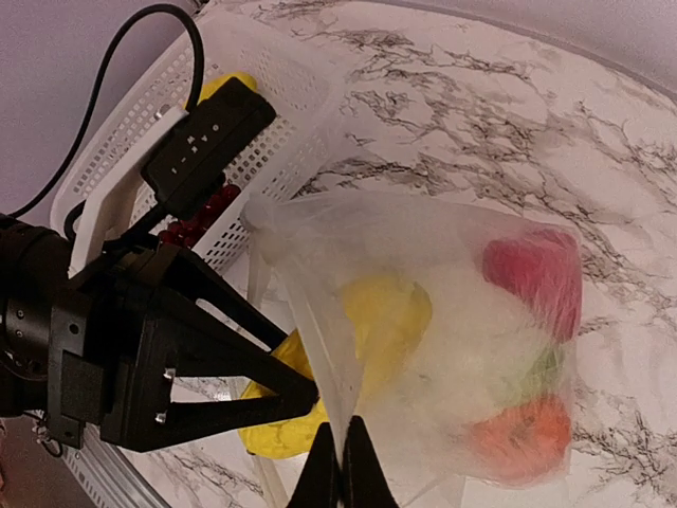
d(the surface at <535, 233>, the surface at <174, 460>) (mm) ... 456
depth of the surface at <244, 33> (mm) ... 336
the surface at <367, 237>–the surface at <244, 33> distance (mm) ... 254
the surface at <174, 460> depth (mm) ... 357
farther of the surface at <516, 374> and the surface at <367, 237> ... surface at <367, 237>
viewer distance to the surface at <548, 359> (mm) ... 240
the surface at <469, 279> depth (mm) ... 286
